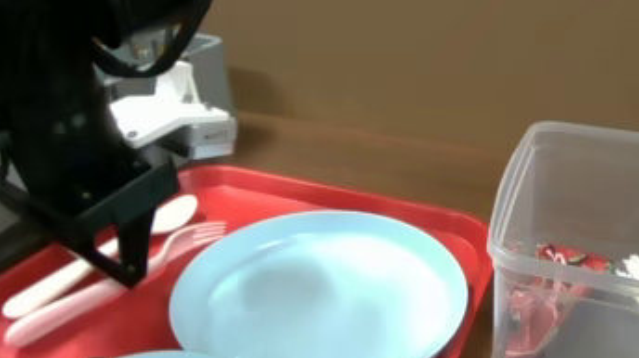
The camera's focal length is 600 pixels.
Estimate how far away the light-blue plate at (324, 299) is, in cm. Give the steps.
Actual size ≈ 18.1 cm
Edge pixels: (169, 308), (465, 308)
Apparent size = 465 − 169 = 296 px
Distance = focal length × actual size / apparent size = 600 × 18.1 / 296 = 36.7 cm
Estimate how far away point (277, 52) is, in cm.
67.5
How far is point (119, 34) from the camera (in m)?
0.28
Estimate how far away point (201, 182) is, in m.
0.53
